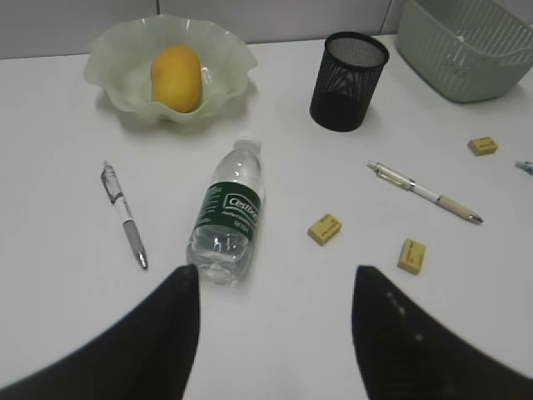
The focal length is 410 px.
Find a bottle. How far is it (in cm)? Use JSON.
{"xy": [221, 242], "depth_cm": 36.0}
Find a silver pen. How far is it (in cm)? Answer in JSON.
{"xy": [387, 174], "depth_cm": 49.7}
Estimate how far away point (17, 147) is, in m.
0.472
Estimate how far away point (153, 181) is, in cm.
46.1
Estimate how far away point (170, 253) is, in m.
0.401
